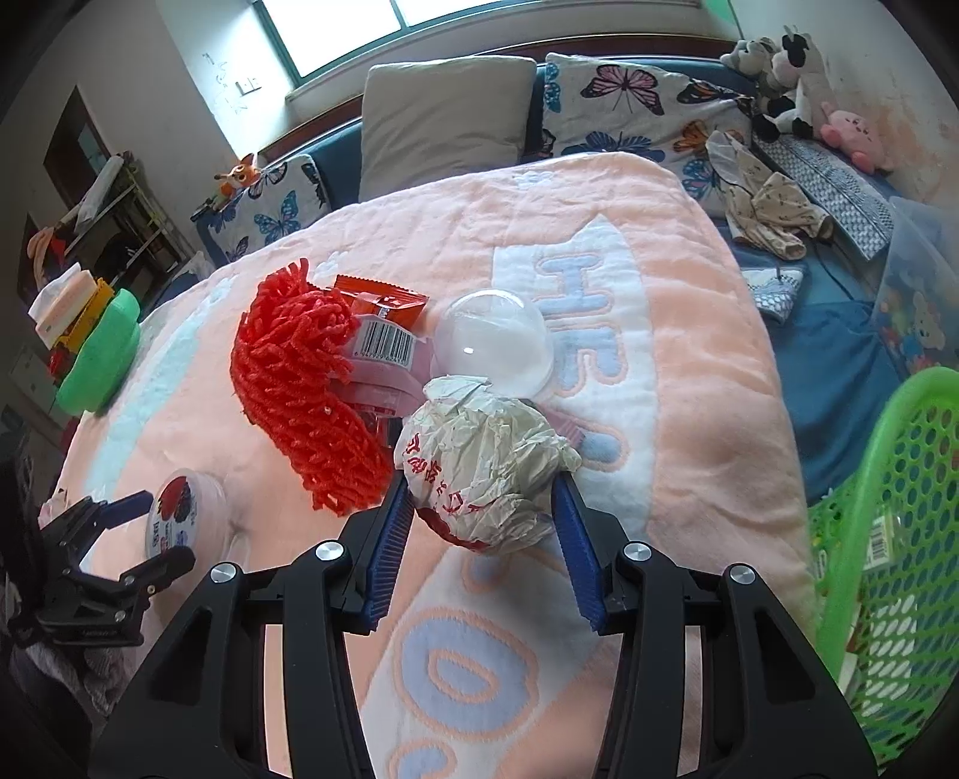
The crumpled paper wrapper at column 480, row 462 has a depth from the camera of 10cm.
Going straight from the crumpled paper wrapper at column 480, row 462 to the pink blanket at column 708, row 420 covers 10cm.
The breadth of the crumpled paper wrapper at column 480, row 462 is about 5cm.
